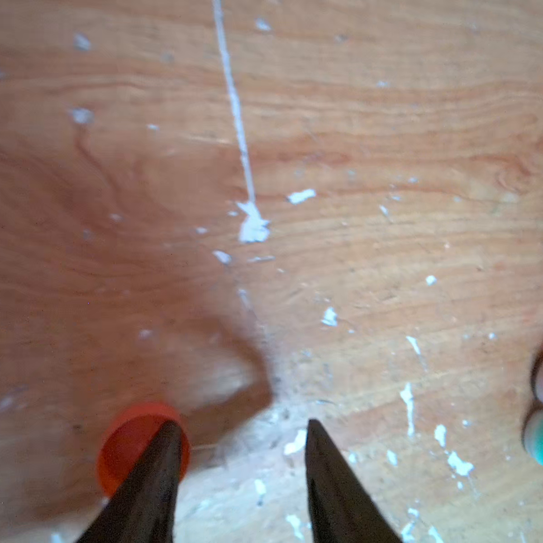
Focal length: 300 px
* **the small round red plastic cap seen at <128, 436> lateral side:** left
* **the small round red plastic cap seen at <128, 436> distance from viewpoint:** 92 millimetres
